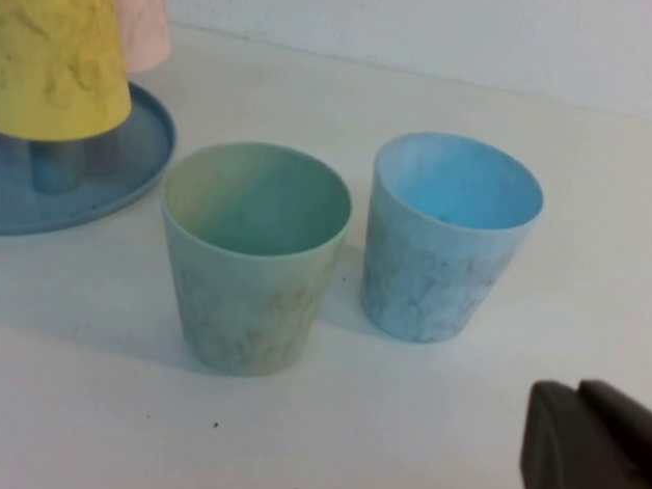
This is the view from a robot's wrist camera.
The camera's distance to the spot at pixel 162,243 is greater than its distance to the spot at pixel 542,444 by 25 cm.
Judging by eye, the yellow cup at 58,60 is 29 cm from the camera.
The actual distance between the blue cup at 449,235 and the spot at pixel 347,135 is close to 23 cm.
The distance between the lens and the blue cup at 449,235 is 26 cm.
